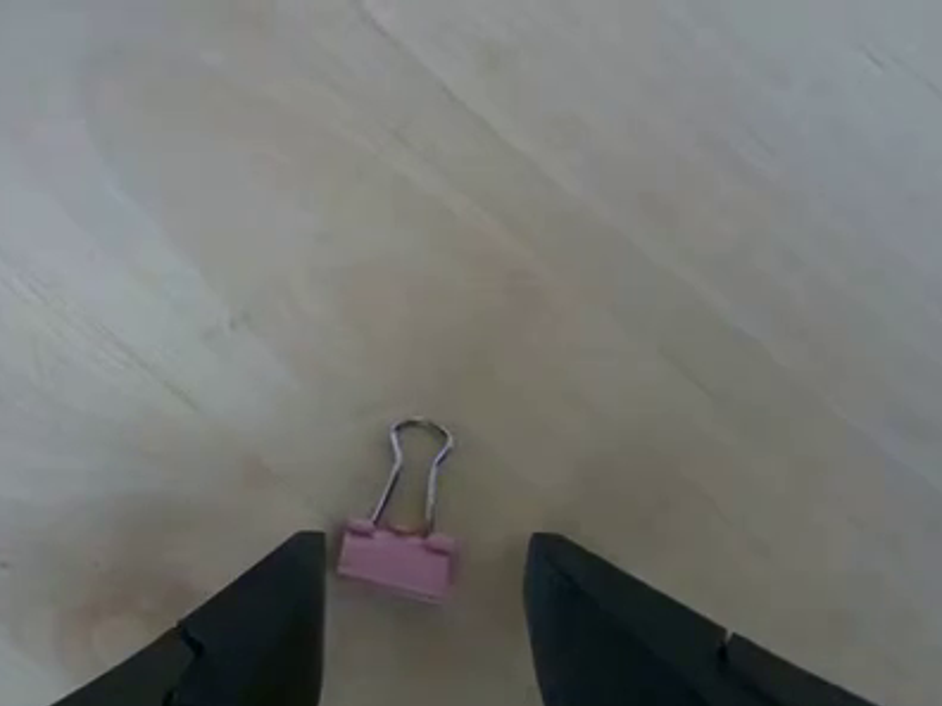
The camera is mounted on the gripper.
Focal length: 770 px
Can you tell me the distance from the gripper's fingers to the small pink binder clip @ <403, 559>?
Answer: Approx. 0.5 centimeters
